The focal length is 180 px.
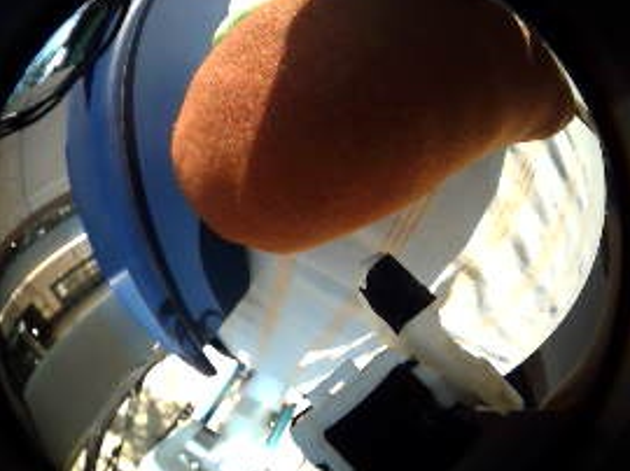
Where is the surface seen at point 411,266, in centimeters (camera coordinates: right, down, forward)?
(6.8, 2.1, 11.5)

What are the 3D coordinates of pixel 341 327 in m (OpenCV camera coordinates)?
(0.028, 0.089, 0.160)

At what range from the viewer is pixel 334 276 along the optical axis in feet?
0.45

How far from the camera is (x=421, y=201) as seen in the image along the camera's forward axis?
97mm

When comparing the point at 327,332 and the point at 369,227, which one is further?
the point at 327,332

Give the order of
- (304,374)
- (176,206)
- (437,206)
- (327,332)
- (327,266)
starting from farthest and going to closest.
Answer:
1. (304,374)
2. (327,332)
3. (327,266)
4. (437,206)
5. (176,206)

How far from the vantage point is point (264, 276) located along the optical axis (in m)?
0.16

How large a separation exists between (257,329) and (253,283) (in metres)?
0.09

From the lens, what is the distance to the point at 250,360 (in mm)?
285

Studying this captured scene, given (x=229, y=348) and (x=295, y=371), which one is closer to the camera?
(x=295, y=371)

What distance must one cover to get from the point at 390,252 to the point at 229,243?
0.385 ft

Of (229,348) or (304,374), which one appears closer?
(304,374)

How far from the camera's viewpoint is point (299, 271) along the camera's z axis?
14.5cm

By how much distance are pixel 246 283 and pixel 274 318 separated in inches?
2.45

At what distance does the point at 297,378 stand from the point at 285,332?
0.15 meters

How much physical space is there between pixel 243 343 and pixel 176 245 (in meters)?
0.26

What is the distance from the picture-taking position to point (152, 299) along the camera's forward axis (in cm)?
5.6

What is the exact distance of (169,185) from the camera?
64mm

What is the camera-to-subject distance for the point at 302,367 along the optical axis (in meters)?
0.23

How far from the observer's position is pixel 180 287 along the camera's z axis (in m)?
0.08

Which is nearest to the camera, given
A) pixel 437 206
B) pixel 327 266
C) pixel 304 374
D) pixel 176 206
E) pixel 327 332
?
pixel 176 206

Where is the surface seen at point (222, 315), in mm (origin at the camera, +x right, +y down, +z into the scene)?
(-70, 62, 117)

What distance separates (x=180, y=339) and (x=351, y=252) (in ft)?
0.40
